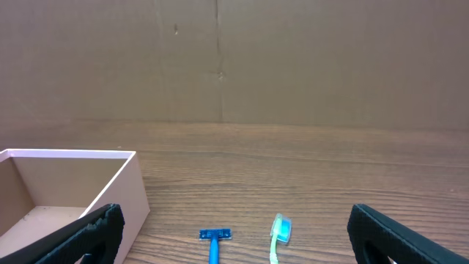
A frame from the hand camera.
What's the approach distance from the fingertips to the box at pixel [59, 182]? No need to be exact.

21 cm from the fingertips.

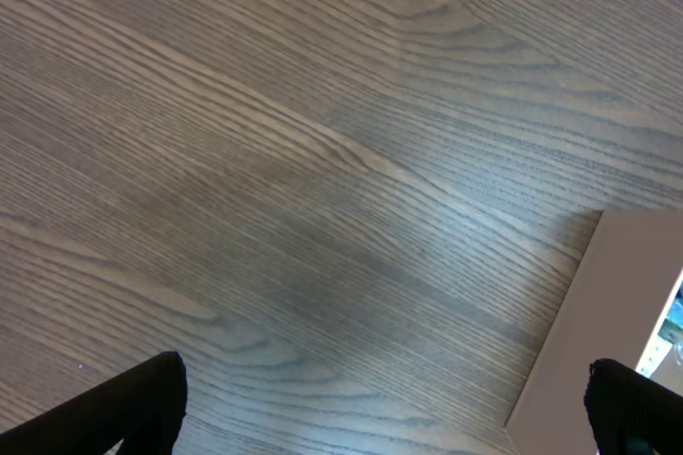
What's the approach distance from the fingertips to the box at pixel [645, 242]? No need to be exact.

15 cm from the fingertips.

